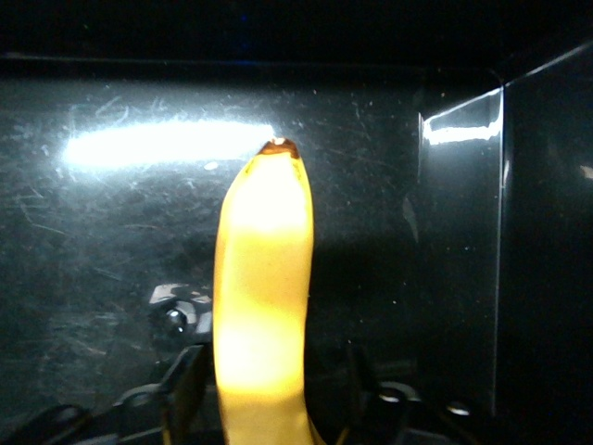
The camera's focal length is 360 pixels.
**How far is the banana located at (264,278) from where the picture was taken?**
12.2 centimetres.

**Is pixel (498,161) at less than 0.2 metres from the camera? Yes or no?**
Yes.

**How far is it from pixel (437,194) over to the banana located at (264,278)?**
9.4 centimetres.

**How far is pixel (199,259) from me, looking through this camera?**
15.6 centimetres.

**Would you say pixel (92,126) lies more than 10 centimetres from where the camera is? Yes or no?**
Yes.

